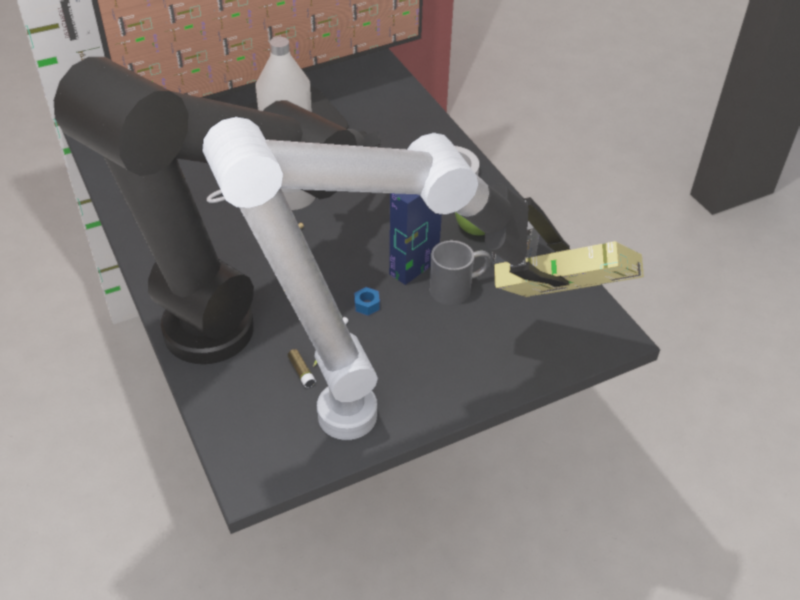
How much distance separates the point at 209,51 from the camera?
167.7 centimetres

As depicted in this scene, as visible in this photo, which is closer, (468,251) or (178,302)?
(178,302)

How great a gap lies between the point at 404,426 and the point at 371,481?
67.3 cm

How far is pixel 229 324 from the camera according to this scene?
141.6 cm

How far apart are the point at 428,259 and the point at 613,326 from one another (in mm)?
320

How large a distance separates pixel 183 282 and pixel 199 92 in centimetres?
52.6

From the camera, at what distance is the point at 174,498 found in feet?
6.450

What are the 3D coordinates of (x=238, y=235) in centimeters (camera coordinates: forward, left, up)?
(164.2, 28.0, 11.2)

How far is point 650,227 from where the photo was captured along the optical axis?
2.583 meters

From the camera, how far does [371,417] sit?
133.6 centimetres

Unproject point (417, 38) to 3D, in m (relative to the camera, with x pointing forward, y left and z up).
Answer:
(1.897, -0.035, 0.524)

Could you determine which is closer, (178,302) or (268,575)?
(178,302)

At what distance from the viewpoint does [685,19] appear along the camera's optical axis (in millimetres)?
3363

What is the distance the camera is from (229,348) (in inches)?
56.24

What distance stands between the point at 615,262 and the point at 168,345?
67.5 centimetres

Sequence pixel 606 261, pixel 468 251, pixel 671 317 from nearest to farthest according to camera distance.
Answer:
1. pixel 606 261
2. pixel 468 251
3. pixel 671 317

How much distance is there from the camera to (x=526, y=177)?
272.5cm
